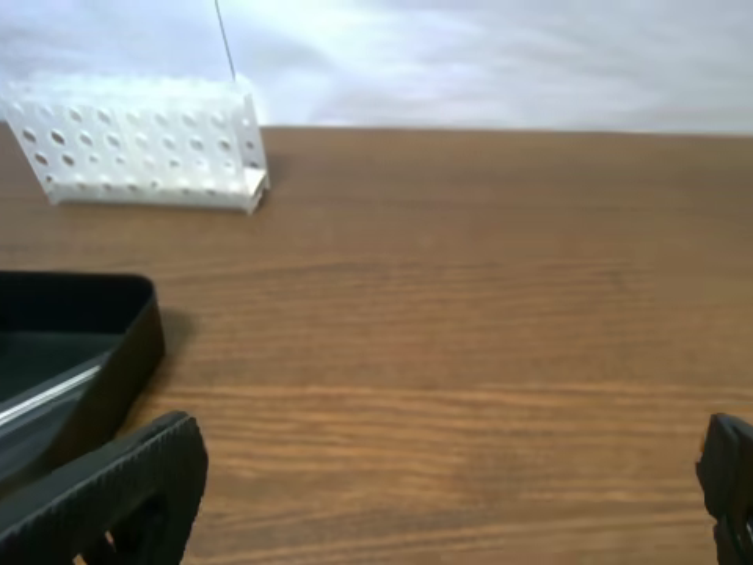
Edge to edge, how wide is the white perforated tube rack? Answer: About 100 millimeters.
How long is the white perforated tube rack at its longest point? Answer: About 186 millimeters.
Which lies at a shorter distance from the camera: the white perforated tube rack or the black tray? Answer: The black tray.
